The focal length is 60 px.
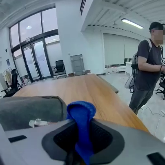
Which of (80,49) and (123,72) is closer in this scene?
(80,49)

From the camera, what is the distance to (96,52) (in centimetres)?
337.6

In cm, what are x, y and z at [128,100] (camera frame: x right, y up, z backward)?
(150.8, -55.8, -168.5)

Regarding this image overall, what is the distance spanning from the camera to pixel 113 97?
1.020ft

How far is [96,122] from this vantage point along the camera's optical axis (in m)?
0.088

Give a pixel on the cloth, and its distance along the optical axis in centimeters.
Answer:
[81, 124], 9.1 centimeters

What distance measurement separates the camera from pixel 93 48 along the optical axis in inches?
129.78

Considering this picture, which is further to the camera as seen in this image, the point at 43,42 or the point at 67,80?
the point at 43,42

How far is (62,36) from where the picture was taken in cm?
286.8

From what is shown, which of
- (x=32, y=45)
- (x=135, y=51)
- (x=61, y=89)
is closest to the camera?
(x=61, y=89)

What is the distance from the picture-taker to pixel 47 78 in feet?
12.459

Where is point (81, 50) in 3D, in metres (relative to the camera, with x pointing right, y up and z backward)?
(-0.035, 1.762, -3.259)

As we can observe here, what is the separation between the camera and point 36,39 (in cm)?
279.8

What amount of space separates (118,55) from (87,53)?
217.8 centimetres

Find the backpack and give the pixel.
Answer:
[25, 110]

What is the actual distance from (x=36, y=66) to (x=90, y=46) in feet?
11.750

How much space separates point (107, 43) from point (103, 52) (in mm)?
706

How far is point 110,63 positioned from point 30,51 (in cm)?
523.0

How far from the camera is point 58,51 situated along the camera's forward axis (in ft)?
11.145
